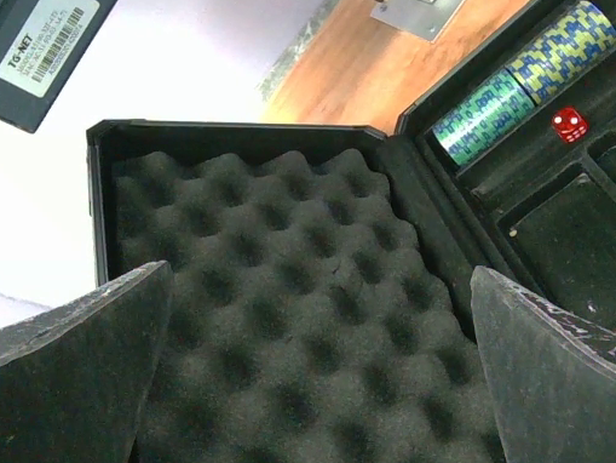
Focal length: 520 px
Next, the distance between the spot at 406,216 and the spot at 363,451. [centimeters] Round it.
18cm.
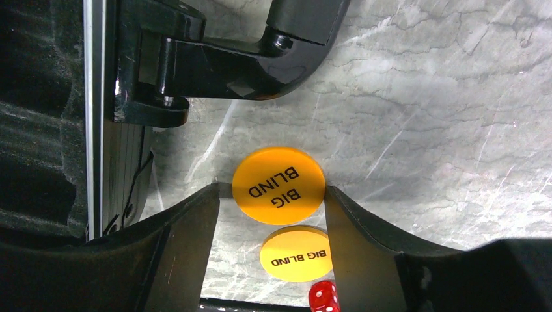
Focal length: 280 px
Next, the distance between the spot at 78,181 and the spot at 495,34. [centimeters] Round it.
17cm.
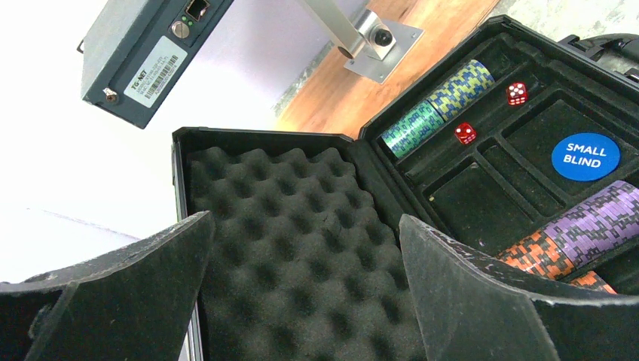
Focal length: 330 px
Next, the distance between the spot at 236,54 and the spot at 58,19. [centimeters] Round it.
25cm.
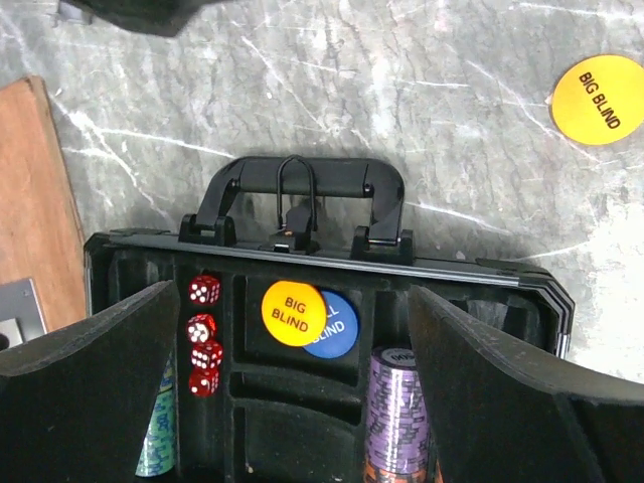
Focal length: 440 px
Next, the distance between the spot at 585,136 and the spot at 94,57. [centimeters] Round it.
36cm.
